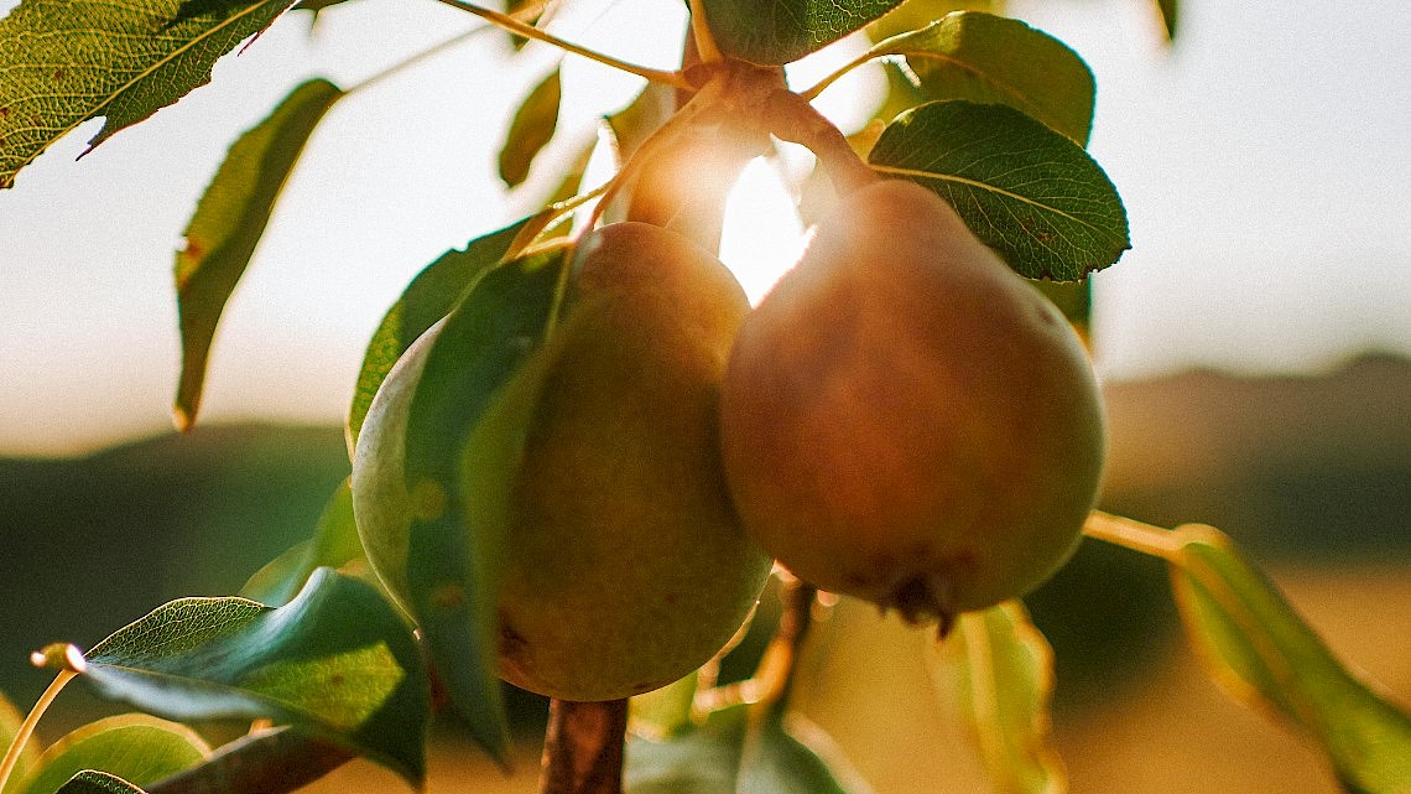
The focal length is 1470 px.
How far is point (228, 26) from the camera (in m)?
0.28
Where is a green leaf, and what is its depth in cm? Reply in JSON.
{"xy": [472, 475], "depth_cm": 21.3}
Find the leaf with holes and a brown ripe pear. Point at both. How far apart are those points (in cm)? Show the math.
Leaf with holes: pixel (281, 667), depth: about 24.6 cm
Brown ripe pear: pixel (612, 478), depth: about 24.1 cm
Gap across the image: about 6.4 cm
Depth gap = 24.6 - 24.1 = 0.5 cm
Straight-line distance = sqrt(gap across the image^2 + depth gap^2) = sqrt(6.4^2 + 0.5^2) = 6.4 cm
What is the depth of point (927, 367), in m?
0.23
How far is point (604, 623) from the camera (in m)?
0.24
